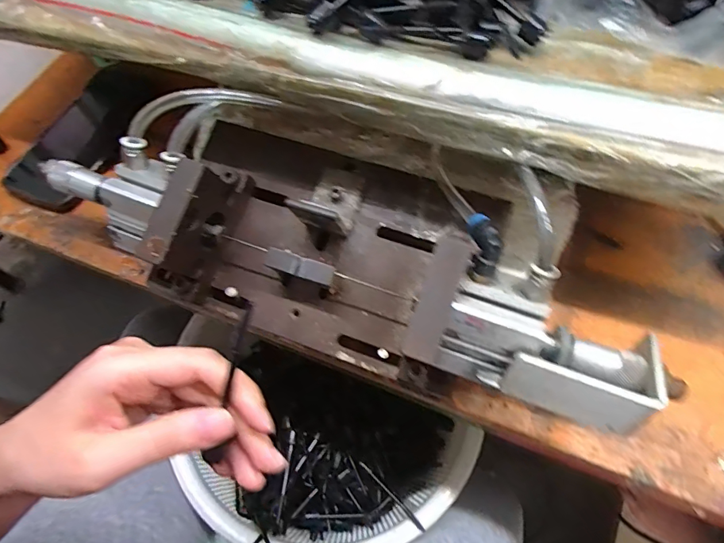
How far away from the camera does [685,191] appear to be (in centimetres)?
24.1

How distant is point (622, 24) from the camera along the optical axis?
24.4 centimetres

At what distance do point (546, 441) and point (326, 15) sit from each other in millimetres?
309

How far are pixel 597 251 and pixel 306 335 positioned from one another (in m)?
0.243

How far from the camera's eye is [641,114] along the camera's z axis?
244mm

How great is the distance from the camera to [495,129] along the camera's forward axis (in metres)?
0.252

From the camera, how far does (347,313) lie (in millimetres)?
322

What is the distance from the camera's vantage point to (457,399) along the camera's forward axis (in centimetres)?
31.8

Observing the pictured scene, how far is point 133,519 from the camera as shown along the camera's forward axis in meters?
0.417

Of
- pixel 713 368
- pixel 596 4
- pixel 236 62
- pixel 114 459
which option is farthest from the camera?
pixel 713 368

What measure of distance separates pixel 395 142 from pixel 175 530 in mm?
420

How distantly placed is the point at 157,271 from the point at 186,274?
0.190 feet

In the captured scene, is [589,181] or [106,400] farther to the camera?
[589,181]

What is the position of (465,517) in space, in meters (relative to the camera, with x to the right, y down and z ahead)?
(0.109, 0.259, 0.467)

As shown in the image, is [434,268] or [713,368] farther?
[713,368]

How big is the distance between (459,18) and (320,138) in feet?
0.452

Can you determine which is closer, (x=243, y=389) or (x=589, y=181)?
(x=243, y=389)

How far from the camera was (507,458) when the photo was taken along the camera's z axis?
0.905 m

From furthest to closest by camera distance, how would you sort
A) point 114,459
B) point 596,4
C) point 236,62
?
point 236,62 > point 596,4 > point 114,459

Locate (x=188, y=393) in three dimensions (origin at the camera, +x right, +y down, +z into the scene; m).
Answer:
(-0.084, 0.059, 0.216)

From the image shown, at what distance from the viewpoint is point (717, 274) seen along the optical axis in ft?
1.160

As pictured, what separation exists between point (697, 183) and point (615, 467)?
0.186m

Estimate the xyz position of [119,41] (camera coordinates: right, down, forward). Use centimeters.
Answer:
(-16.5, -15.6, 30.1)
